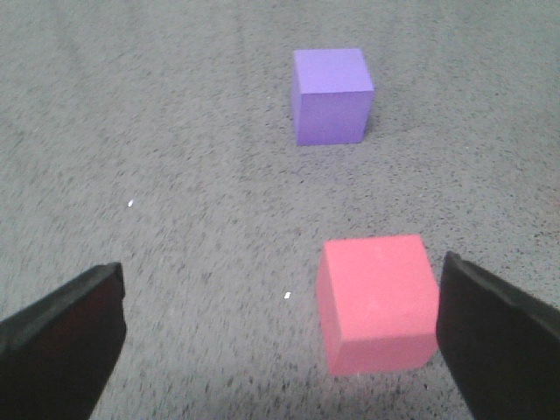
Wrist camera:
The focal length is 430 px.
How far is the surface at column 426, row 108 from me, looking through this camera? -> 432 millimeters
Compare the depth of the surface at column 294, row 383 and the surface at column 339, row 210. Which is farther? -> the surface at column 339, row 210
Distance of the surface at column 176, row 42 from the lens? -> 500 millimeters
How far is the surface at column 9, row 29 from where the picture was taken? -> 512 millimeters
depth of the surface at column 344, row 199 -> 357 millimeters
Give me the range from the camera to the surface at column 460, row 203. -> 356 millimeters
